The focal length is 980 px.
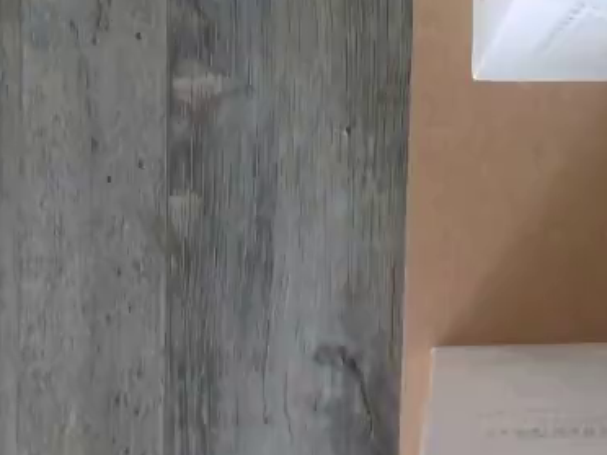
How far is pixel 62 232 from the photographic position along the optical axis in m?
0.387

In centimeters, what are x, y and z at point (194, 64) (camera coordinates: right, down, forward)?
(-4.1, -6.2, 38.0)

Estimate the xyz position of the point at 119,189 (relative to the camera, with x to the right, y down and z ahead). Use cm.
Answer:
(-7.0, -1.4, 38.4)

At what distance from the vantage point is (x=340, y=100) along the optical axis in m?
0.376

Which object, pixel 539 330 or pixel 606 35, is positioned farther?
pixel 539 330

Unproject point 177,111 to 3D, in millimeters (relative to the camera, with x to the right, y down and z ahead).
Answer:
(-48, -44, 381)

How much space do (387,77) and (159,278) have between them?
0.382 feet

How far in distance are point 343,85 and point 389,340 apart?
9.9cm

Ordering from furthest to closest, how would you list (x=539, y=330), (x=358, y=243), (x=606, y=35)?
(x=358, y=243) > (x=539, y=330) > (x=606, y=35)

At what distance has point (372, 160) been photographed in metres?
0.376

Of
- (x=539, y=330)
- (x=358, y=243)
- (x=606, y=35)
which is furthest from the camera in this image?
(x=358, y=243)

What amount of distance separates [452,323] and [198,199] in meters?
0.124

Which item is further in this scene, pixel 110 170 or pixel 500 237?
pixel 110 170

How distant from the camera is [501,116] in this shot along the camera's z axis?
0.981 feet

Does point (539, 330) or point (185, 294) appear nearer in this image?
point (539, 330)

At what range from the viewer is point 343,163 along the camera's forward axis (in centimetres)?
37.7

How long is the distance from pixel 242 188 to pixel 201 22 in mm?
65

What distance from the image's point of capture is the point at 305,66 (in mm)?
377

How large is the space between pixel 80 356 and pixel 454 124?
0.176 m

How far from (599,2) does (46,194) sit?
0.889 ft

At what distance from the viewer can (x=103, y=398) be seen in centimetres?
38.8

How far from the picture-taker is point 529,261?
0.981 feet

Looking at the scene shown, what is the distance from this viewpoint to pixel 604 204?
0.295 m
